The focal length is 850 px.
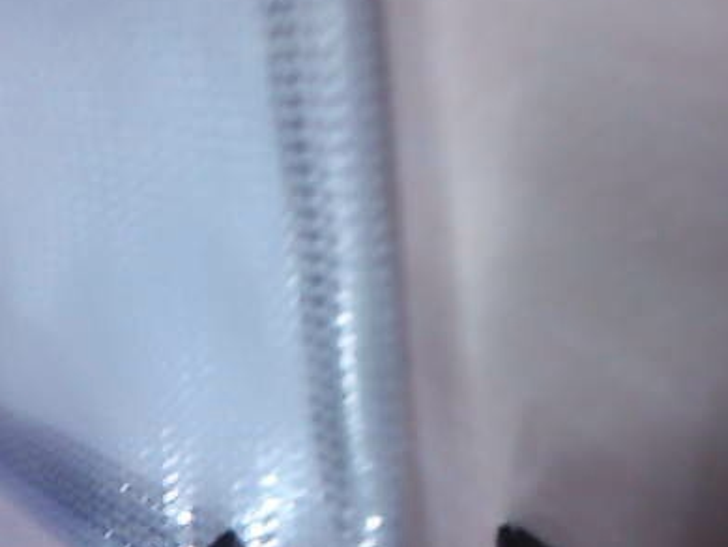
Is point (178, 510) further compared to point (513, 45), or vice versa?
point (178, 510)

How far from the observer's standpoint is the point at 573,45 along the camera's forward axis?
7.8 cm

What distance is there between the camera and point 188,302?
0.144 metres

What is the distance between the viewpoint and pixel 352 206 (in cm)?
10.8

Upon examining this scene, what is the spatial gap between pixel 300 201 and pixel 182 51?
0.104 ft

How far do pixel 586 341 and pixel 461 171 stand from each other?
0.075ft

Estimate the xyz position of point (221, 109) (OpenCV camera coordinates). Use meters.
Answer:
(-0.020, -0.024, 0.123)

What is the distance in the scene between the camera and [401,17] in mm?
94

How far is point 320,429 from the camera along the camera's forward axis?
0.124 meters

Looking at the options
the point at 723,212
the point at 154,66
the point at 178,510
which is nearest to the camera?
the point at 723,212

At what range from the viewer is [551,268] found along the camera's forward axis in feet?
0.284

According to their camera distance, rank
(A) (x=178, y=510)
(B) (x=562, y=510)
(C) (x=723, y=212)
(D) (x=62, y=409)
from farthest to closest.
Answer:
(D) (x=62, y=409) > (A) (x=178, y=510) > (B) (x=562, y=510) > (C) (x=723, y=212)

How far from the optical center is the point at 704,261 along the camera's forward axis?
0.241ft

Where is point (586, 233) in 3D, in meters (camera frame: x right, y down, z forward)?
(0.022, -0.004, 0.082)

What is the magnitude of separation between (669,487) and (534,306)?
2.2 centimetres

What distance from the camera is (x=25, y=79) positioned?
17.0cm

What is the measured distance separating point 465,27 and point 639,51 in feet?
0.068

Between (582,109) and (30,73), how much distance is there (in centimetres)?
12.3

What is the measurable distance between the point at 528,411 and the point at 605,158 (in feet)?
0.101

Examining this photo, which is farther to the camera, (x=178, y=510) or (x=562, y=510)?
(x=178, y=510)

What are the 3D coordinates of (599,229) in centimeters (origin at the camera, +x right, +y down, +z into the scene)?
(2.3, -0.4, 8.1)

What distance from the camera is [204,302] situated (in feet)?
0.460

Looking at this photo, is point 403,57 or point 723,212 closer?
point 723,212
